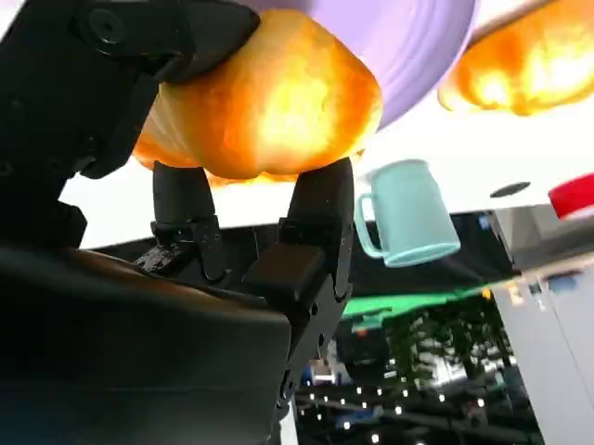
Estimate the real-world distance between the point at (448, 310) and the point at (509, 407). [m] -> 1.23 m
Tell me how far into the scene the point at (548, 349) sits, measured from the camera. [m] -> 2.01 m
From the camera, how far is the point at (544, 248)? [m] -> 1.70 m
Depth-wise, the point at (548, 158) or the point at (425, 427): which comes first? -> the point at (548, 158)
How far off is the point at (448, 310) from whoever took this picture? [m] -> 3.92 m
What distance is the point at (146, 190) from the camera at? [m] -> 0.32 m
How far from the camera would you say the point at (509, 407) is? [m] -> 3.87 m
